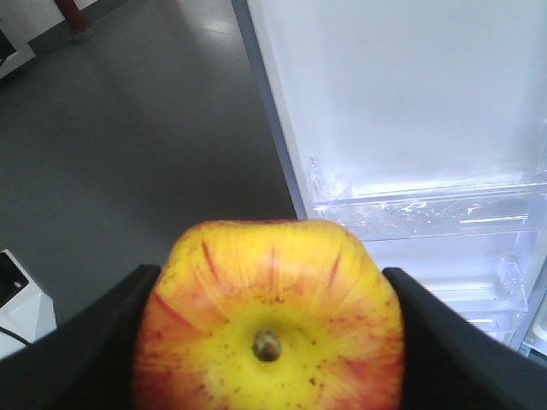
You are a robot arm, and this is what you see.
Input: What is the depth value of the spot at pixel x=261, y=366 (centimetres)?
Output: Roughly 8.8 cm.
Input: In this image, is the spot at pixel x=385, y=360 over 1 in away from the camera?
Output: Yes.
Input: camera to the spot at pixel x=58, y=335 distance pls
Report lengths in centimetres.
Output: Roughly 7.7 cm.
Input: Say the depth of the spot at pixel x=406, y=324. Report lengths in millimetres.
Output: Roughly 89 mm.
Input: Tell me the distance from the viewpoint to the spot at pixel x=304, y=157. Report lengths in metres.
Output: Roughly 0.500 m.
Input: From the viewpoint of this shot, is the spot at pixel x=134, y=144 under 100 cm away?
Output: No.
